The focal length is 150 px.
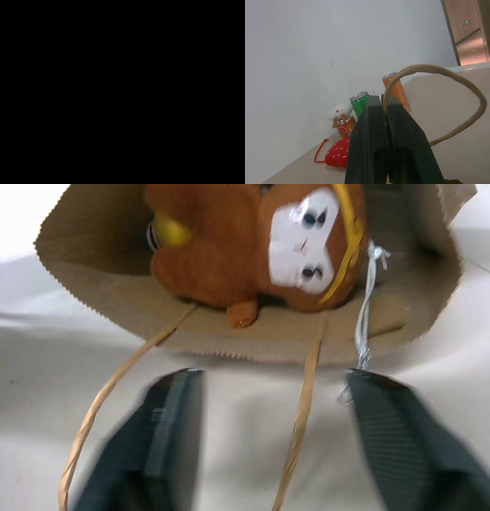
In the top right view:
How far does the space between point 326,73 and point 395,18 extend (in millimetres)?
504

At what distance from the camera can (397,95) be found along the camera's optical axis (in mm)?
482

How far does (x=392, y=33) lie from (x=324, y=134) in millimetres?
595

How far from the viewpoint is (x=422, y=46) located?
905 millimetres

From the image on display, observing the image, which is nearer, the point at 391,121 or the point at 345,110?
the point at 391,121

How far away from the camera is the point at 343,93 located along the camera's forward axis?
61.8 centimetres

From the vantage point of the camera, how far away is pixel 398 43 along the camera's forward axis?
811mm

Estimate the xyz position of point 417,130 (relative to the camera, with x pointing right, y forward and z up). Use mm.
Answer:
(21, 64, -16)

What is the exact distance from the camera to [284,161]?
491mm

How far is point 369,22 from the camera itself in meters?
0.745

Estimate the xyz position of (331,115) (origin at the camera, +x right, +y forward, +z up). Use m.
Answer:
(-0.109, 0.450, -0.069)

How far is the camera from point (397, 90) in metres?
0.483

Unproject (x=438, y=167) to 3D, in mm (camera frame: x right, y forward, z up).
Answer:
(26, 56, -28)

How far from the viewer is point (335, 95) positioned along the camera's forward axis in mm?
599

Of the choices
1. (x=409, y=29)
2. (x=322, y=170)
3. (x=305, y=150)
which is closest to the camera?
(x=322, y=170)

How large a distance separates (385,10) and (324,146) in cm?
70.8

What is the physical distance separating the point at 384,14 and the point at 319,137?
664 millimetres

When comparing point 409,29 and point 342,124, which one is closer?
point 342,124

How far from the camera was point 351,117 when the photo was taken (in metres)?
0.450

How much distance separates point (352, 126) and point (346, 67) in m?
0.283

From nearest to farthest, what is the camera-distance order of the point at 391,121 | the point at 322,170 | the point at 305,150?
1. the point at 391,121
2. the point at 322,170
3. the point at 305,150

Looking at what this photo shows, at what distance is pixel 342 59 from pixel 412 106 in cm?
33.8
